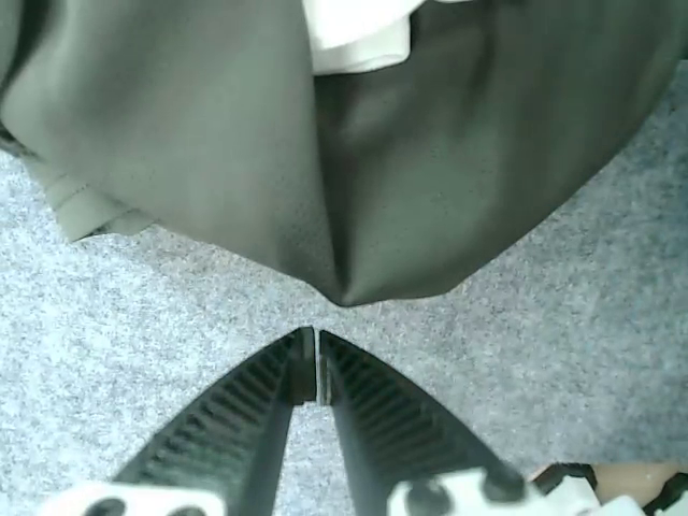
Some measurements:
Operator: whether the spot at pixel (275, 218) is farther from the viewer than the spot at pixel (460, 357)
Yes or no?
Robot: No.
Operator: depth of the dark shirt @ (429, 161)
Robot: 117 mm.
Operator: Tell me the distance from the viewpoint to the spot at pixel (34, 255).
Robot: 204 mm.
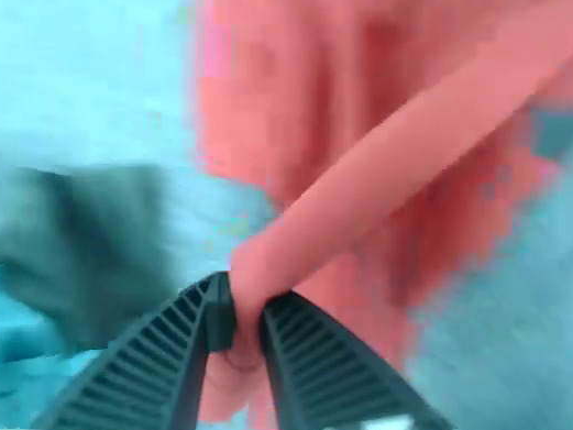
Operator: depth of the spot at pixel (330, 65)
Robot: 239 mm.
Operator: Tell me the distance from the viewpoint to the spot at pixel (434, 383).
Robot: 236 mm.
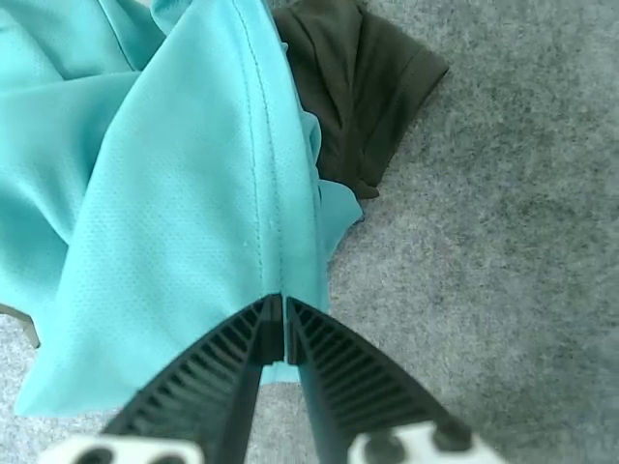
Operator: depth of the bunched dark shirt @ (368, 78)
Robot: 235 mm.
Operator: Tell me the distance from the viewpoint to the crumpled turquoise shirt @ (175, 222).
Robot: 126 mm.
